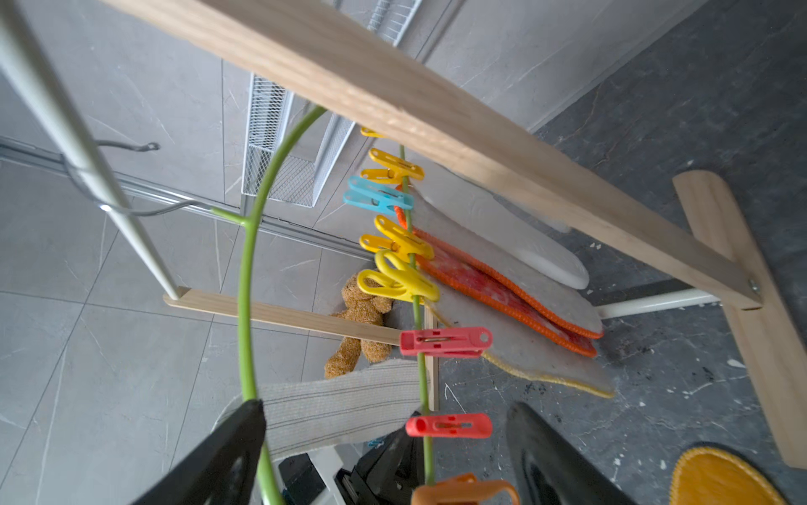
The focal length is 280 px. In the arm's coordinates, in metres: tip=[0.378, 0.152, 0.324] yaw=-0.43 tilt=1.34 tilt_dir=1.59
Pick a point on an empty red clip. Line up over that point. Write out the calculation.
Empty red clip: pixel (449, 426)
Spot straight below the gripper: (745, 447)
Gap right in the image ~ -0.052 m
Gap up in the image ~ 0.004 m
Image right, in the arm's axes = (cos(yaw), sin(yaw)) = (cos(-0.43), sin(-0.43)) = (0.909, -0.417)
Image up, in the arm's axes = (-sin(yaw), cos(yaw)) = (0.417, 0.909)
Move = gap right * image right + gap up * image up = -0.052 * (0.909, -0.417) + 0.004 * (0.417, 0.909) = (-0.046, 0.025) m
Goal = tip + move = (0.378, 0.152) + (-0.046, 0.025) = (0.332, 0.177) m
Length of the move = sqrt((-0.046)**2 + 0.025**2) = 0.052 m
Lined up before moving (within 0.02 m)? 0.052 >= 0.02, so no
